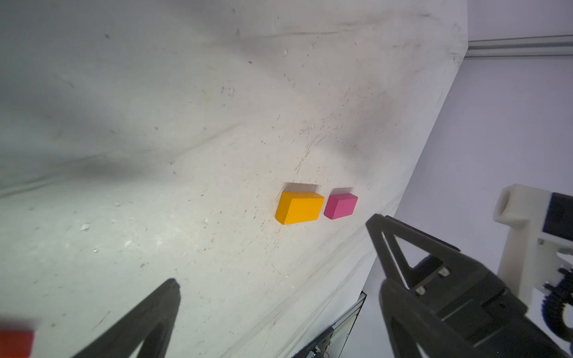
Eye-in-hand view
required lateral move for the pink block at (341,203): right
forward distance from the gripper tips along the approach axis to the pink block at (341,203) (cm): 17.0
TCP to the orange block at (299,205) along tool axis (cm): 11.4
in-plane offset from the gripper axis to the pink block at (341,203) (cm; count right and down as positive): (8.2, 6.8)
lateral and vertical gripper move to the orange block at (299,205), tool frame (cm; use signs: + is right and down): (1.8, 3.3)
